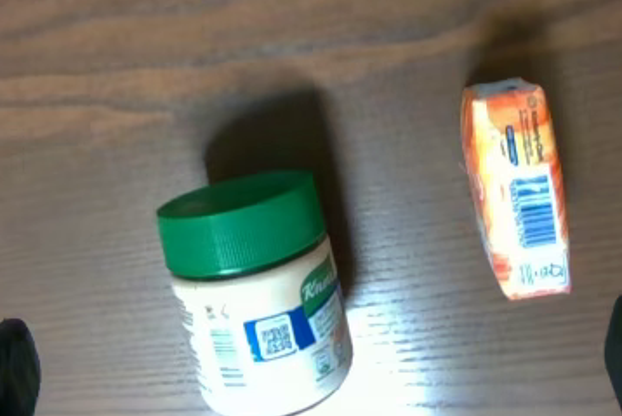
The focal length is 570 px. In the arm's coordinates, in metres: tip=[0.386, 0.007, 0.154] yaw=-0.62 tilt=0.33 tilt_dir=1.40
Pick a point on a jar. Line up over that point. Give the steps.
Jar: at (240, 228)
Spot straight below the gripper: (361, 179)
Gap right in the picture ≈ -0.039 m
Gap up in the picture ≈ -0.008 m
Picture right, in the arm's axes = (cos(yaw), sin(yaw)) = (cos(-0.62), sin(-0.62)) = (0.814, -0.581)
Picture up, in the arm's axes = (-sin(yaw), cos(yaw)) = (0.581, 0.814)
Move = gap right * picture right + gap up * picture up = -0.039 * (0.814, -0.581) + (-0.008) * (0.581, 0.814) = (-0.036, 0.016) m
Target = tip + move = (0.386, 0.007) + (-0.036, 0.016) = (0.350, 0.023) m
Distance to move = sqrt((-0.036)^2 + 0.016^2) = 0.039 m
Already lined up (within 0.02 m)? 0.039 >= 0.02, so no
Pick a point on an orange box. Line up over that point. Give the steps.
Orange box: at (511, 155)
Spot straight below the gripper: (361, 179)
Gap right in the picture ≈ 0.053 m
Gap up in the picture ≈ 0.020 m
Picture right, in the arm's axes = (cos(yaw), sin(yaw)) = (cos(-0.62), sin(-0.62)) = (0.814, -0.581)
Picture up, in the arm's axes = (-sin(yaw), cos(yaw)) = (0.581, 0.814)
Move = gap right * picture right + gap up * picture up = 0.053 * (0.814, -0.581) + 0.020 * (0.581, 0.814) = (0.055, -0.015) m
Target = tip + move = (0.386, 0.007) + (0.055, -0.015) = (0.441, -0.008) m
Distance to move = sqrt(0.055^2 + (-0.015)^2) = 0.057 m
Already lined up (within 0.02 m)? 0.057 >= 0.02, so no
